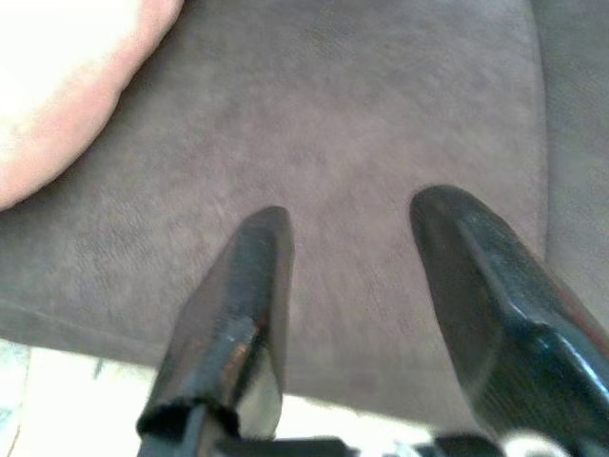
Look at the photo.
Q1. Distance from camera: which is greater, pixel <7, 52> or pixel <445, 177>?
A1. pixel <445, 177>

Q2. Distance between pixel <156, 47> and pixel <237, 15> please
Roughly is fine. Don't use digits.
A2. eight centimetres

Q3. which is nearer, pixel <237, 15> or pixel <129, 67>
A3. pixel <129, 67>

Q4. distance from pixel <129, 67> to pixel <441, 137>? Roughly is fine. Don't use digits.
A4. twenty-six centimetres

